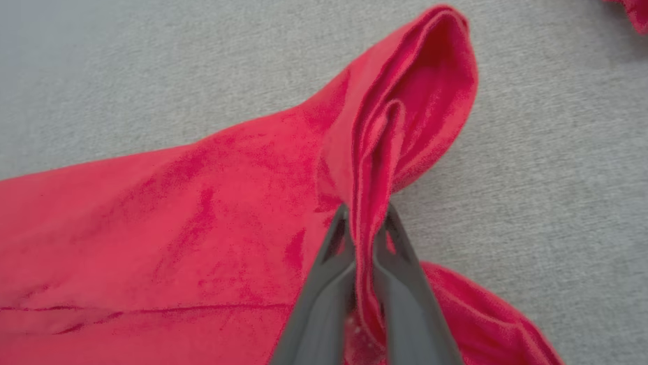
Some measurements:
Q1. What depth does the camera see the spot at column 216, row 47 at (metres)?
A1. 0.227

Q2. what is distance of the spot at column 147, row 228 to the camera
[metres]
A2. 0.174

Q3. camera to the spot at column 129, row 133 distance pls
[metres]
A3. 0.217

Q4. Length of the straight line joining the spot at column 129, row 133 and the spot at column 88, row 183 (metres)?
A4. 0.037

Q5. Which one's further back, the spot at column 88, row 183 or the spot at column 598, row 242?
A5. spot at column 88, row 183

Q6. Does the spot at column 52, row 280 lie farther from the camera than the spot at column 125, row 130? Answer yes or no.
A6. No.

